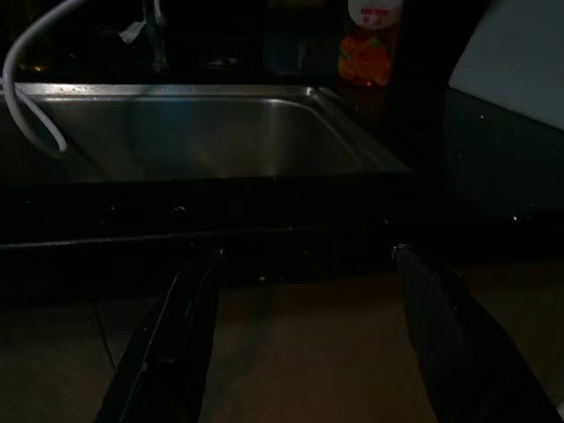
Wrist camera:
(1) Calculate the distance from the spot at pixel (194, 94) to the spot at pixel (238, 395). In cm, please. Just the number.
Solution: 48.2
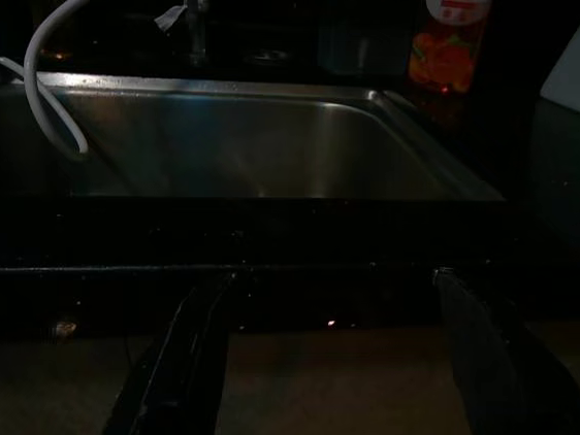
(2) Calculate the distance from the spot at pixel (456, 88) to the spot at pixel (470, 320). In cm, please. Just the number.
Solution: 55.5
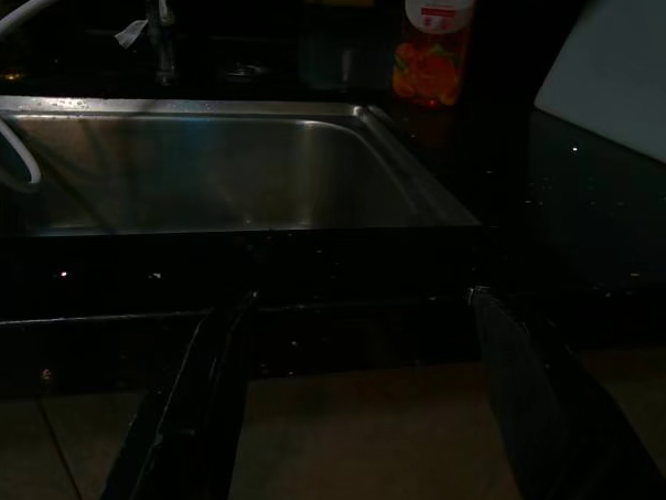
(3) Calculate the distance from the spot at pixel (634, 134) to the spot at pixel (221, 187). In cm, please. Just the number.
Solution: 51.7
